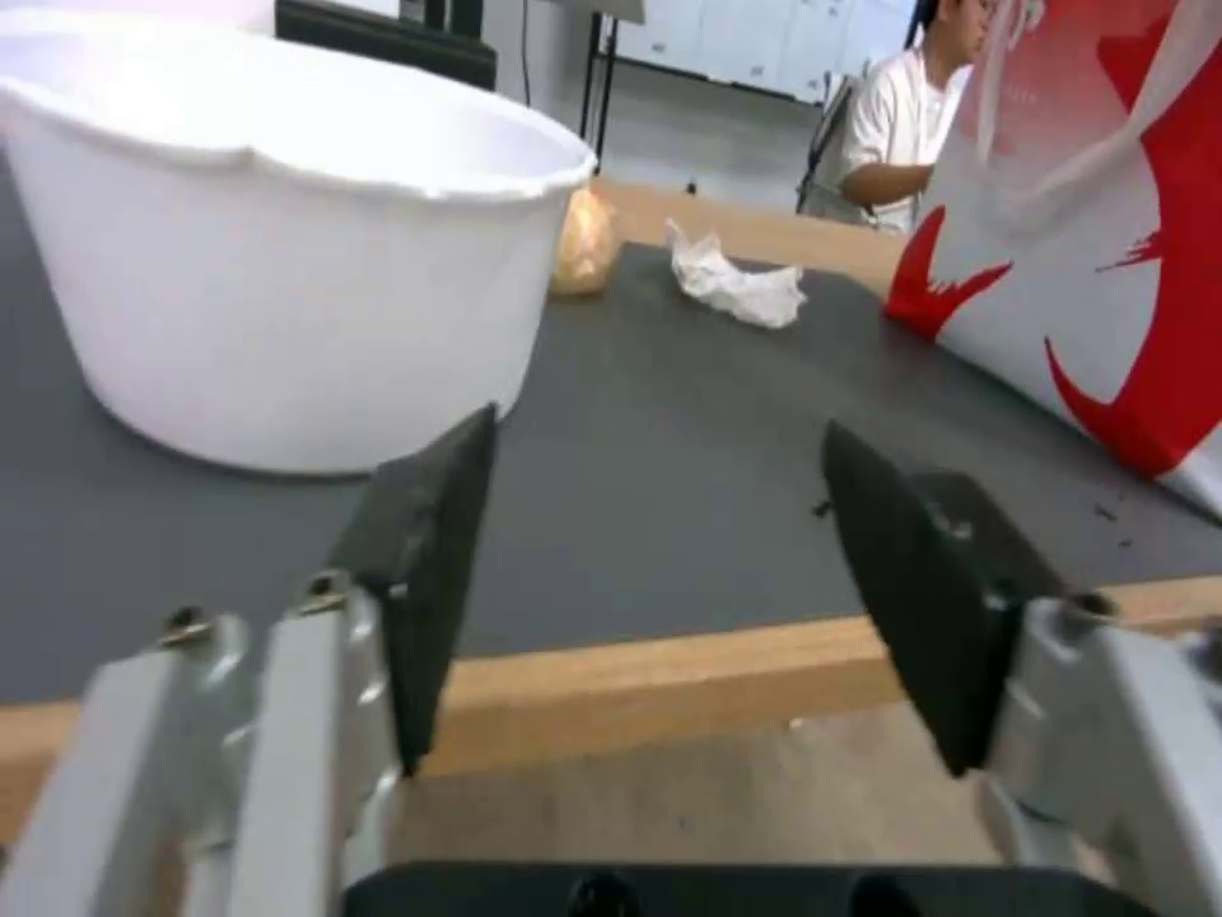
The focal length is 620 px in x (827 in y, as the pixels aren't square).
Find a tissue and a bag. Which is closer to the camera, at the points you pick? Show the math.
Tissue: pixel (765, 301), depth ≈ 45.6 cm
Bag: pixel (1063, 259), depth ≈ 40.8 cm
Compare the depths: 40.8 < 45.6
Closer: bag
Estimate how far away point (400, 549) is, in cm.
8.5
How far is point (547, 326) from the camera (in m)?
0.38
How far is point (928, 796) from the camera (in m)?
1.17
